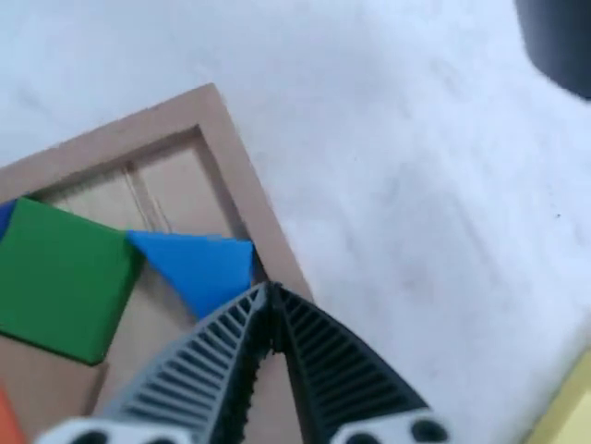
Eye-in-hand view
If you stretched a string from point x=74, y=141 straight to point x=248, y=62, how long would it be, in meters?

It's about 0.064 m.

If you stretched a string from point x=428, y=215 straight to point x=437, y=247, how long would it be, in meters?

It's about 0.011 m.

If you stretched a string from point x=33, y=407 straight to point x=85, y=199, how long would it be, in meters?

It's about 0.066 m.

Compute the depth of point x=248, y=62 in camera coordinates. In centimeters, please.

14.4 cm, roughly.

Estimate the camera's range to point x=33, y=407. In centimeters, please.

Approximately 12.8 cm.

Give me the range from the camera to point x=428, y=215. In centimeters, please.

I'd estimate 13.8 cm.

